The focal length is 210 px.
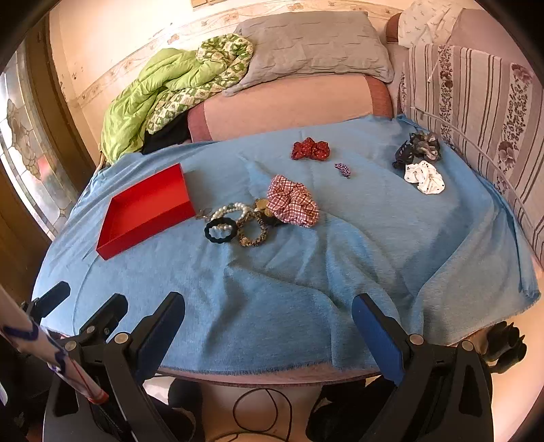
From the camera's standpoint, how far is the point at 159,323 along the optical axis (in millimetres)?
78

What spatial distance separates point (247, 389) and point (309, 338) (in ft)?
1.515

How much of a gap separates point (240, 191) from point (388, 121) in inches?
23.82

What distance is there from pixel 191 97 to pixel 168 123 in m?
0.161

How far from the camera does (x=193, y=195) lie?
45.4 cm

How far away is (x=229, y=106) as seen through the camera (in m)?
0.658

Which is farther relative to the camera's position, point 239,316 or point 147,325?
point 239,316

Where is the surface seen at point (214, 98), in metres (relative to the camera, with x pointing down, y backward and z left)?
(-0.521, -0.655, 0.206)

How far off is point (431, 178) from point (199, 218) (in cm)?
45.8

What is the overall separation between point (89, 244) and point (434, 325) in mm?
706

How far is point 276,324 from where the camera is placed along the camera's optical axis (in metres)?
0.216

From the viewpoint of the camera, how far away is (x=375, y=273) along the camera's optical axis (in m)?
0.225

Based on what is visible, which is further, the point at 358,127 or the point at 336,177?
the point at 358,127

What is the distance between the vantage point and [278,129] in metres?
0.696

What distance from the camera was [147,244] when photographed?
360 mm

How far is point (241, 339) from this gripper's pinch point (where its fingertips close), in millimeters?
121

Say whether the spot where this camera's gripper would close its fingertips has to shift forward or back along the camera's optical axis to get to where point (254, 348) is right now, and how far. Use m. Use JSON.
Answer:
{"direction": "forward", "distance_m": 0.076}

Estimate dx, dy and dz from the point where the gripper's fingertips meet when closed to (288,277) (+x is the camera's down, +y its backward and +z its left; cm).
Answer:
(1.7, -12.6, -2.4)

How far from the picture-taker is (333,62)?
0.539m

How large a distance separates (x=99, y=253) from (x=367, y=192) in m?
0.546

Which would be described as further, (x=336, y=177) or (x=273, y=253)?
(x=336, y=177)

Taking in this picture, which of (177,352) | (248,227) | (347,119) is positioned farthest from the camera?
(347,119)

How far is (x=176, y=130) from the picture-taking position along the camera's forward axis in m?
0.749

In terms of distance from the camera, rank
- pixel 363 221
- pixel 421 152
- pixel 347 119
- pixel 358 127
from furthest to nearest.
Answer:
pixel 347 119 → pixel 358 127 → pixel 421 152 → pixel 363 221

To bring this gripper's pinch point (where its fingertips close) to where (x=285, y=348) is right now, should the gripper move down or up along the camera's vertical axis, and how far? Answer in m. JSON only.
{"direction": "down", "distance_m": 0.086}

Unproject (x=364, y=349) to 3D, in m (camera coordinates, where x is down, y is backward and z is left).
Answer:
(0.119, -0.175, -0.100)

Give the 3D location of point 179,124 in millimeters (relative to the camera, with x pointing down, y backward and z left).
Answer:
(-461, -734, 374)
